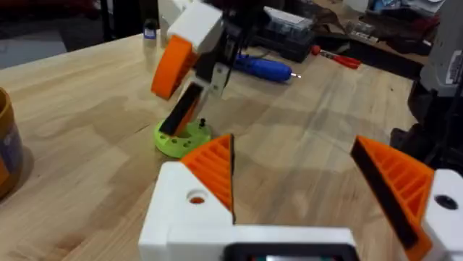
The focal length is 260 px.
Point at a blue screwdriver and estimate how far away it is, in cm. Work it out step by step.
Location: (269, 69)
Edge pixels: (265, 78), (269, 60)
Apparent size = √((269 − 265)² + (78 − 60)²) = 18 px
Physical size ≈ 4.5 cm
Depth = focal length × physical size ÷ apparent size = 260 × 4.5 ÷ 18 = 65.0 cm
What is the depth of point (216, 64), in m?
0.329
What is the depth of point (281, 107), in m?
0.569
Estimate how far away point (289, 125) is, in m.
0.517
